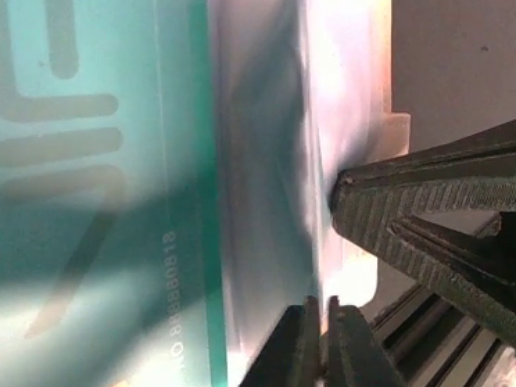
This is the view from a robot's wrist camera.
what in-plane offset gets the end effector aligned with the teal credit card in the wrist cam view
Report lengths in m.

left 0.043 / up 0.036

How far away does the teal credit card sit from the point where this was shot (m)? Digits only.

0.084

